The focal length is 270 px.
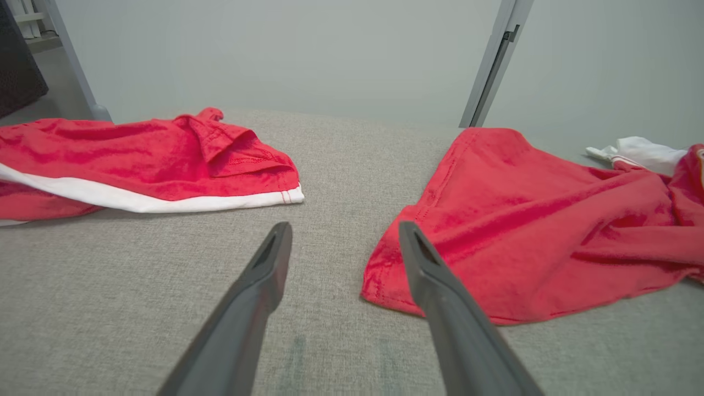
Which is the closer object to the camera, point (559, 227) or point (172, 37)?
point (559, 227)

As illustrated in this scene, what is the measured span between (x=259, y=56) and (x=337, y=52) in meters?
0.18

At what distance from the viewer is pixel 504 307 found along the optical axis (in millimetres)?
162

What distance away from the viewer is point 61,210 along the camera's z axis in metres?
0.19

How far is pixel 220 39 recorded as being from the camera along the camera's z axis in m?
0.58

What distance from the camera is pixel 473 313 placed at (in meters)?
0.07

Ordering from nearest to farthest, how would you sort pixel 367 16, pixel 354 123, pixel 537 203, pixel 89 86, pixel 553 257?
pixel 553 257 → pixel 537 203 → pixel 354 123 → pixel 367 16 → pixel 89 86

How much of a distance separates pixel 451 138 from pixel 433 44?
0.36m

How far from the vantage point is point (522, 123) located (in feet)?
2.33

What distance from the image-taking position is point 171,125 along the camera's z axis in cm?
23.1

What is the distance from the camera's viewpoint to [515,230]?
0.20m

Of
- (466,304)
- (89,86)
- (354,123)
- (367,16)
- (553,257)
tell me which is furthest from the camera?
(89,86)

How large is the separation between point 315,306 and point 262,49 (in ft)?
2.08

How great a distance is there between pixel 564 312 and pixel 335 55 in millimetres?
633

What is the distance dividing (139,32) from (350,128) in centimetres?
59.4

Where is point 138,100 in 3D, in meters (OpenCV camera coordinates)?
(-0.552, -0.285, 0.669)

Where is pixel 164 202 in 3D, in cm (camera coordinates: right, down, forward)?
(-14.7, -0.6, 20.6)

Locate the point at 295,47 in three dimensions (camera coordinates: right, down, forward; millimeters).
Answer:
(-130, -369, 598)

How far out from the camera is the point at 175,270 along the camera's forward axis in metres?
0.17

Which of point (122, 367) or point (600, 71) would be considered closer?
point (122, 367)

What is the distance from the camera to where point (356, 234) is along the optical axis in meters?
0.21

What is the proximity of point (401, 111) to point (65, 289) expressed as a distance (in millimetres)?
684

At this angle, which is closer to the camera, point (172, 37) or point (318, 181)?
point (318, 181)
